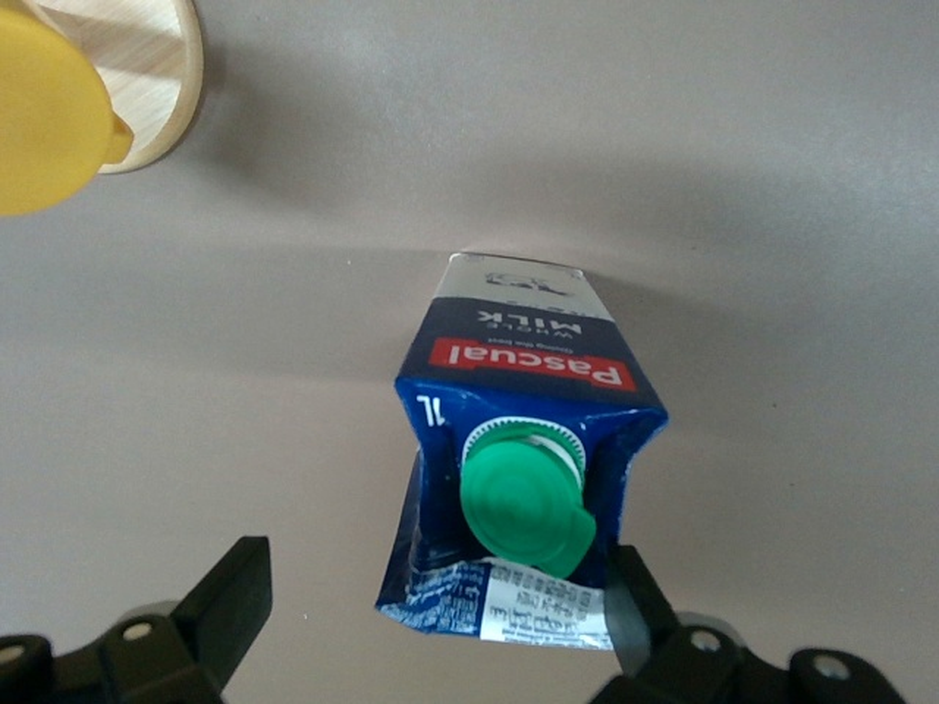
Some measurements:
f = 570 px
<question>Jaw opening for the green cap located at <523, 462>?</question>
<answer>Approx. 2.9 cm</answer>
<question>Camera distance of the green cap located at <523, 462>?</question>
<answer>Approx. 13.3 cm</answer>
